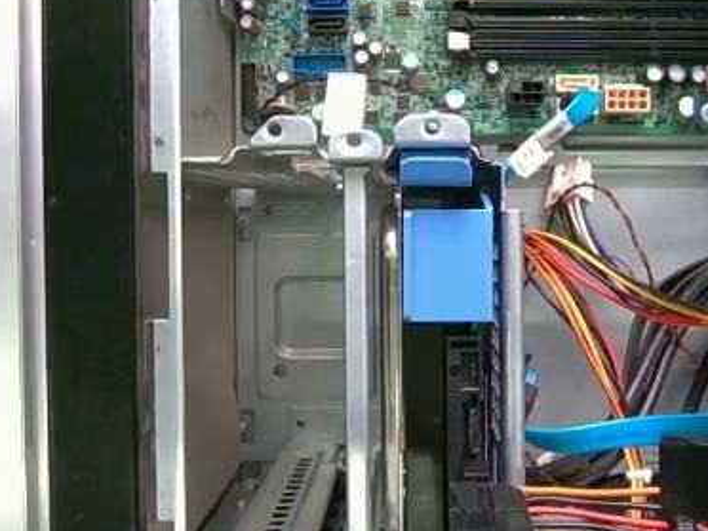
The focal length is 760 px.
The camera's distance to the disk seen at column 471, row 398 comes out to 0.180 m.
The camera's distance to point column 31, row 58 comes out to 0.340 m.
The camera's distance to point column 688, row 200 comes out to 0.312 m.
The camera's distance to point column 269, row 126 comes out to 0.175 m.
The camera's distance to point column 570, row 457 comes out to 0.259 m.
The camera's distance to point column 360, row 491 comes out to 0.182 m.
